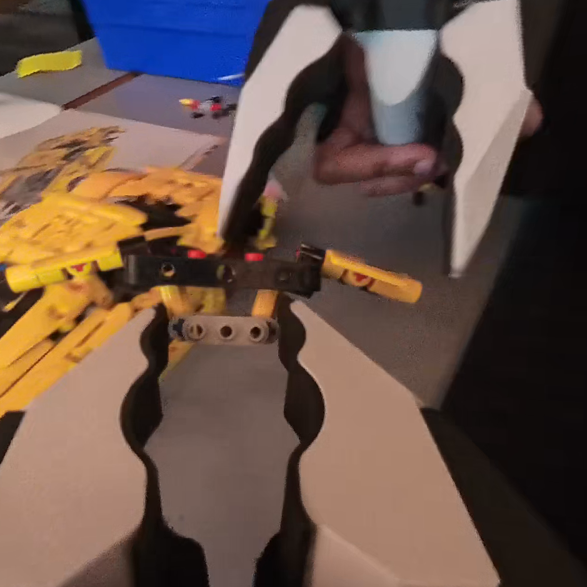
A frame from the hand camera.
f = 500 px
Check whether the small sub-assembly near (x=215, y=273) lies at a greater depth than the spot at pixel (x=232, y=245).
No.
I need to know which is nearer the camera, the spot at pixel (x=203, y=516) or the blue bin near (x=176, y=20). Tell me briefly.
The spot at pixel (x=203, y=516).
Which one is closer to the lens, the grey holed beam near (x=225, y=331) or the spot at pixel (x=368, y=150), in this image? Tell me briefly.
The grey holed beam near (x=225, y=331) sits closer.
